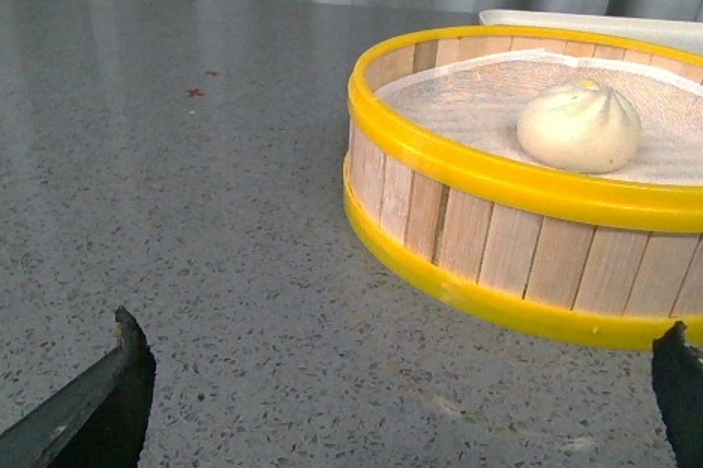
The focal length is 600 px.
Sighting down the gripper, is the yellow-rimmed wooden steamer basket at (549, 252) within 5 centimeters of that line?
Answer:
no
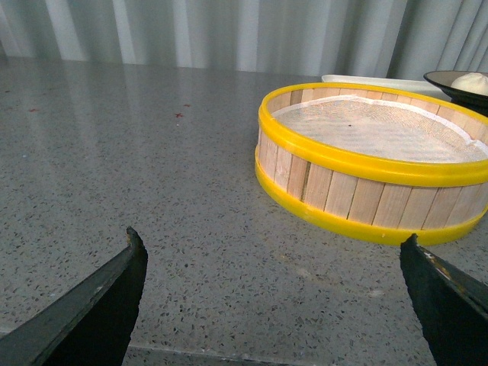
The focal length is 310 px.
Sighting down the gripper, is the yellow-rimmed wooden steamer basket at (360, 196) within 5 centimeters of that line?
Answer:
no
